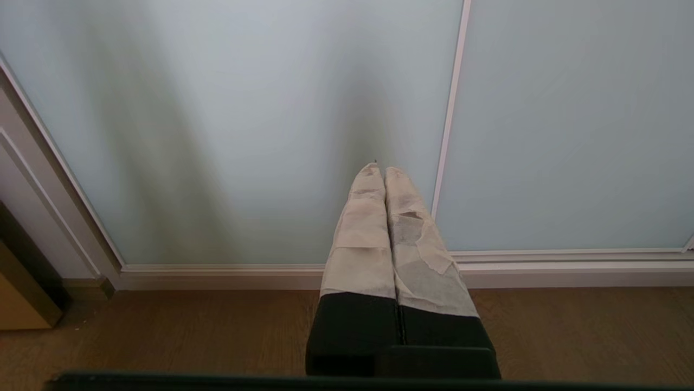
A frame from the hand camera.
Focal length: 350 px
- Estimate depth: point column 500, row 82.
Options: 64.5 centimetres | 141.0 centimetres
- 64.5 centimetres
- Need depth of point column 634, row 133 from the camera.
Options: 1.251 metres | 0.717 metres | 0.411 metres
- 0.717 metres
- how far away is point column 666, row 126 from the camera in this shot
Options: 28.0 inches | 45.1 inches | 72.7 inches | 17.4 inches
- 28.0 inches
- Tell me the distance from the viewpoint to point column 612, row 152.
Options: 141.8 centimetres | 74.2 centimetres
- 74.2 centimetres
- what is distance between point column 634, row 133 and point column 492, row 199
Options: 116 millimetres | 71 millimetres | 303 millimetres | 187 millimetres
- 303 millimetres
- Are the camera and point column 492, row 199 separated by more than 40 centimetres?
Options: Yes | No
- Yes
